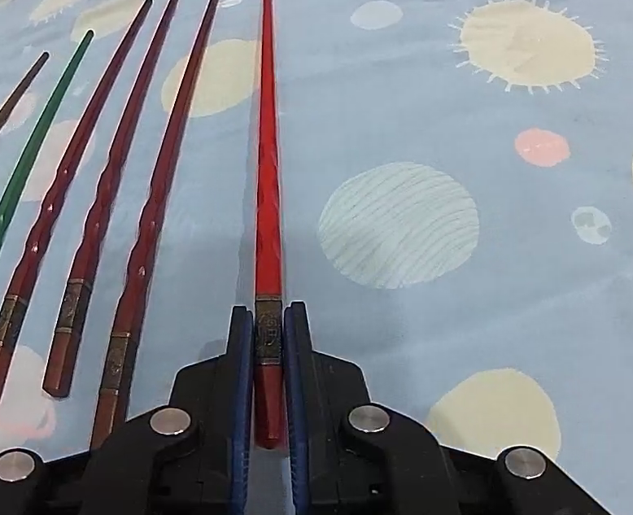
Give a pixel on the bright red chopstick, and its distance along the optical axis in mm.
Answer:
[266, 157], 169 mm

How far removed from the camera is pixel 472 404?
0.120 metres

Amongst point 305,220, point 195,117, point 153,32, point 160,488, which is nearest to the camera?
point 160,488

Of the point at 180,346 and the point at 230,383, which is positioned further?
the point at 180,346

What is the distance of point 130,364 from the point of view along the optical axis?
0.460ft

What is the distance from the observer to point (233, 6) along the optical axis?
0.241 m

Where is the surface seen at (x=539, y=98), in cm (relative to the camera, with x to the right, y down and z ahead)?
(8.4, -5.7, 16.9)

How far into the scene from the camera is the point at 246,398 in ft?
0.287

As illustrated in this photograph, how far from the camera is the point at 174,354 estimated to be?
0.462 ft

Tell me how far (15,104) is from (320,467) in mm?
258

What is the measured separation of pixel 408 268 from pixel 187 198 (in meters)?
0.081

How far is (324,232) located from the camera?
0.155m

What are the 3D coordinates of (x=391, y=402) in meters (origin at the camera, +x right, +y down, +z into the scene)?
(0.019, 0.037, 0.124)

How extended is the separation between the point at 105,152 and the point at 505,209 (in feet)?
0.513

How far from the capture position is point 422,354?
0.423ft

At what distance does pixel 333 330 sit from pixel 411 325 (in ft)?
0.069

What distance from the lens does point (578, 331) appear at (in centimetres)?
12.3

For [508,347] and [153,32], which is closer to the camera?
[508,347]
